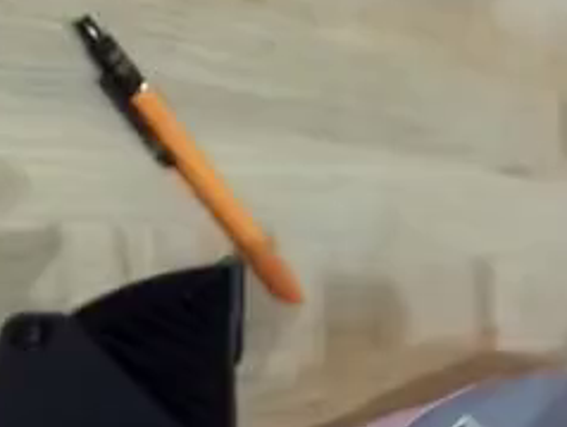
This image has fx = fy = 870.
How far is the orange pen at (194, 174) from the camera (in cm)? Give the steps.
Actual size ~ 14.7 cm
Edges: (76, 21), (293, 302)
Size in the image = sqrt((293 - 76)**2 + (302 - 21)**2) = 355 px
Depth = focal length * actual size / size in the image = 870 * 14.7 / 355 = 36.0 cm
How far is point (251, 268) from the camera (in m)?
0.365
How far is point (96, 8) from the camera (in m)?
0.328
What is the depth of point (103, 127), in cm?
33.0
